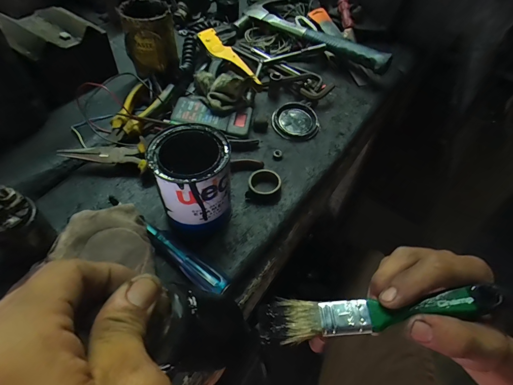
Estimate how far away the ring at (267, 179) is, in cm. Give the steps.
Opposite edges: (247, 182), (281, 182)
Actual size across the view ≈ 4.6 cm
Apparent size = 281 - 247 = 34 px
Focal length ≈ 290 px
Depth = focal length * actual size / apparent size = 290 * 4.6 / 34 = 39.2 cm
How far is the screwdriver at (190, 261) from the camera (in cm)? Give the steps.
Opposite edges: (144, 224), (227, 288)
Actual size across the view ≈ 11.4 cm
Apparent size = sqrt((227 - 144)^2 + (288 - 224)^2) = 105 px
Depth = focal length * actual size / apparent size = 290 * 11.4 / 105 = 31.5 cm
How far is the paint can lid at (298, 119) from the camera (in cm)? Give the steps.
Opposite edges: (271, 123), (319, 123)
Actual size across the view ≈ 7.9 cm
Apparent size = 319 - 271 = 48 px
Depth = focal length * actual size / apparent size = 290 * 7.9 / 48 = 47.7 cm
